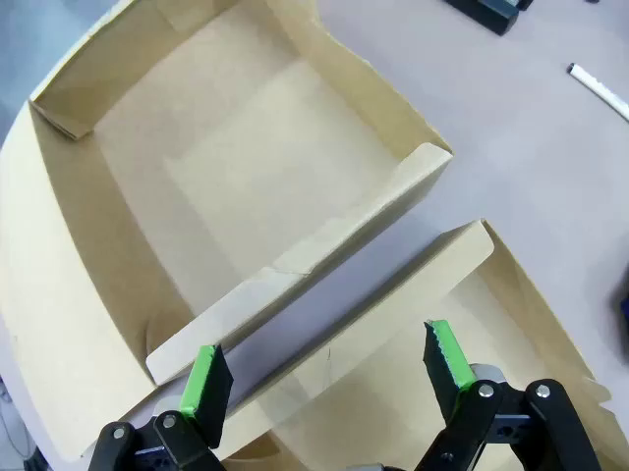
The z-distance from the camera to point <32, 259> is 19.4 cm.
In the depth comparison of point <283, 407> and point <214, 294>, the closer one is point <283, 407>.
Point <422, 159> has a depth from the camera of 15.7 cm.
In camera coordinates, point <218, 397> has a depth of 11.6 cm.
